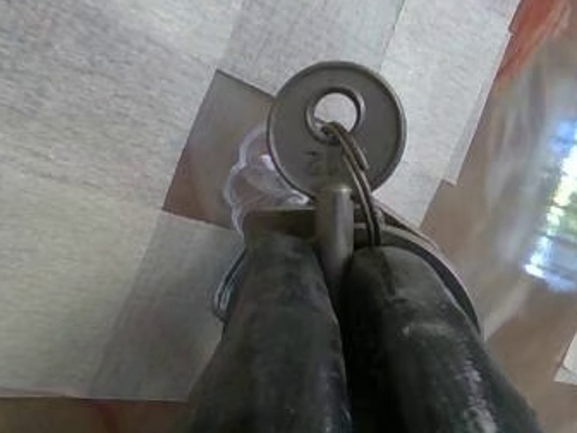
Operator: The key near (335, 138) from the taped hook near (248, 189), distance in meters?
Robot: 0.018
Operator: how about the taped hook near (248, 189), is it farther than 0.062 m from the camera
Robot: yes
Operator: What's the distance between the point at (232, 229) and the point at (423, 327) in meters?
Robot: 0.054
